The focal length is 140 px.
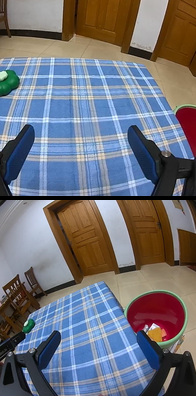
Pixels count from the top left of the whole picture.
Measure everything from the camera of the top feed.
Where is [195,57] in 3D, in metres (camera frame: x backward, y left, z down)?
(-1.844, -1.739, -0.663)

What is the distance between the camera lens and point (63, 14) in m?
1.573

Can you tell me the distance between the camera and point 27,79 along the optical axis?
347 millimetres

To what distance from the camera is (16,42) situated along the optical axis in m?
1.677

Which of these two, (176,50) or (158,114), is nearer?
(158,114)

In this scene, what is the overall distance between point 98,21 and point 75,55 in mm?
748

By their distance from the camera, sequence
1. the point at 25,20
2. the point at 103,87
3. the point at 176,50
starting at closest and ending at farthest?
the point at 103,87 < the point at 25,20 < the point at 176,50

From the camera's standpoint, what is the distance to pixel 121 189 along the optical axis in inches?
7.73

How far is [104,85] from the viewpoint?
0.384 m

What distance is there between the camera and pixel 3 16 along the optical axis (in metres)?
1.450

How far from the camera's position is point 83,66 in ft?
1.423

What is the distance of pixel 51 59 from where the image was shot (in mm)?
436

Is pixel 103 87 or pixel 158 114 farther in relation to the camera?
pixel 103 87

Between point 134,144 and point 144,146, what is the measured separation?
16 millimetres

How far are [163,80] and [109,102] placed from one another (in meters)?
1.439

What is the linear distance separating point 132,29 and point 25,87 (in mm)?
1680

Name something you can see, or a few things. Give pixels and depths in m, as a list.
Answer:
- table (75, 98): 0.329 m
- green box (3, 85): 0.280 m

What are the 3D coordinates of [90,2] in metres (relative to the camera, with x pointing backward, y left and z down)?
(-1.649, 0.078, -1.426)
